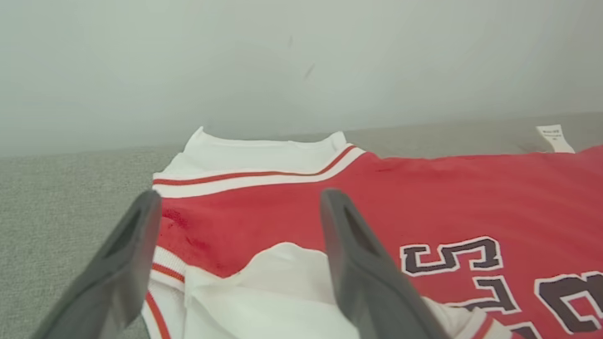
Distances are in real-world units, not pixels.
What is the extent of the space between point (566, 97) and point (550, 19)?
0.574 ft

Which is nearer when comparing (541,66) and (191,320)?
(191,320)

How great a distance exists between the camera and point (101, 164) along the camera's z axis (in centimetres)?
28.2

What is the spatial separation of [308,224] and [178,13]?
285mm

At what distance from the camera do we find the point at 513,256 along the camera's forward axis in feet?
0.878

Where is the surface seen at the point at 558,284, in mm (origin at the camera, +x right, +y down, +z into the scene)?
(149, 68, 255)

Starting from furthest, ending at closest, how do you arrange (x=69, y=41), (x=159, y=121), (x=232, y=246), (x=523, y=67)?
(x=523, y=67) → (x=159, y=121) → (x=69, y=41) → (x=232, y=246)

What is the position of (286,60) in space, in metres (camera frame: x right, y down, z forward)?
(-0.020, -0.132, 0.498)

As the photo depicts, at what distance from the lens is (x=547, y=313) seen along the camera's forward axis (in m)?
0.234

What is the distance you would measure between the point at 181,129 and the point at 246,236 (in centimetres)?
29.3

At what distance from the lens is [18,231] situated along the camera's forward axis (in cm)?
20.7

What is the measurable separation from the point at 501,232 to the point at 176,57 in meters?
0.348

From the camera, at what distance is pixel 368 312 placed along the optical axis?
0.077 metres

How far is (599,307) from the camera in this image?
0.245 m

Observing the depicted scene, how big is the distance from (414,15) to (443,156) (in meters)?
0.238

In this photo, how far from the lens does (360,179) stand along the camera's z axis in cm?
31.0

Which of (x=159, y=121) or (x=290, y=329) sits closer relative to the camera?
(x=290, y=329)

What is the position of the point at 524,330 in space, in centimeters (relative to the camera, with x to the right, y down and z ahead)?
(11.4, 8.3, 22.0)

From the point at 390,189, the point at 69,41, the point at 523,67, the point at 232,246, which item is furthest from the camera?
the point at 523,67

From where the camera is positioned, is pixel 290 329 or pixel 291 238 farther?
pixel 291 238

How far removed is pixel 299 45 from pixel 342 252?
43.9 cm

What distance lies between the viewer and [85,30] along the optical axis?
0.379 metres

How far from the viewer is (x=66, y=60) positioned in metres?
0.384
